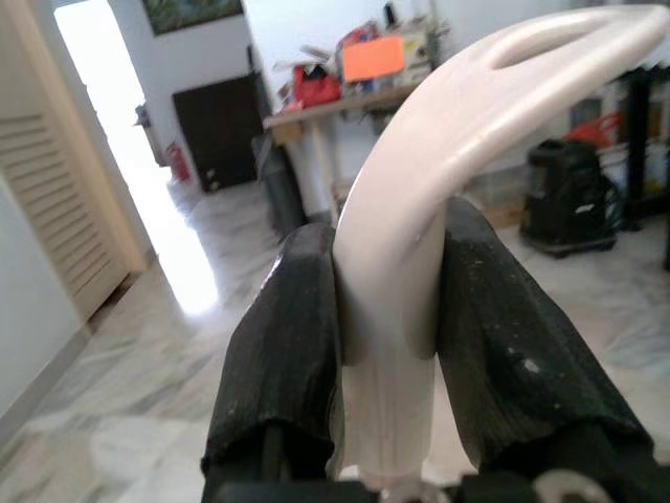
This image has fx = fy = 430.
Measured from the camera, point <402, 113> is 2.8in away.
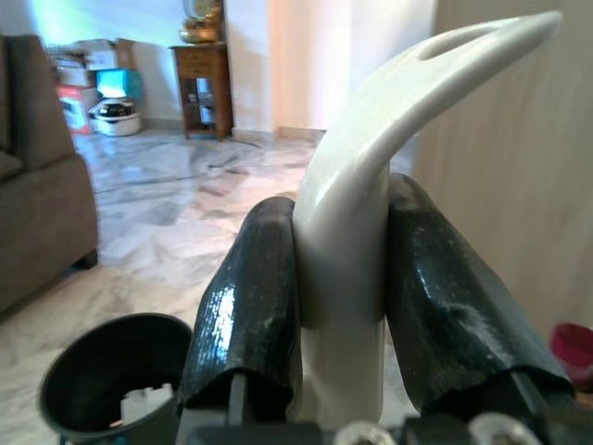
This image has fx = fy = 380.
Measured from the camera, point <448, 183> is 32.3in away.
